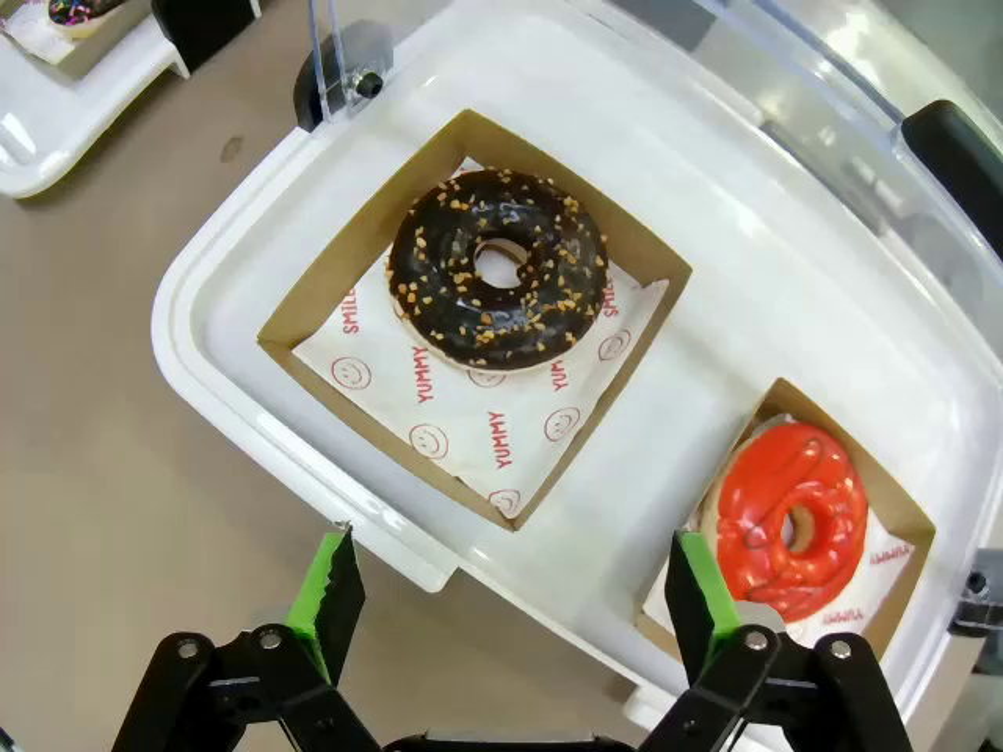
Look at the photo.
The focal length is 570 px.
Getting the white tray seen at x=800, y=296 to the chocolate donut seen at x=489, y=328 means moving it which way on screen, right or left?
left
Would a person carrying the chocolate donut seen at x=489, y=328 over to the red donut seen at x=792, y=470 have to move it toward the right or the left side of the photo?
right
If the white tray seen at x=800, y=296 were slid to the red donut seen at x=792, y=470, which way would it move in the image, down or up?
down
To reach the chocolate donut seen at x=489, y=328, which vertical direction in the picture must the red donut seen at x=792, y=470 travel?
up
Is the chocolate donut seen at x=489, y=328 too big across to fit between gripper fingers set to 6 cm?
yes
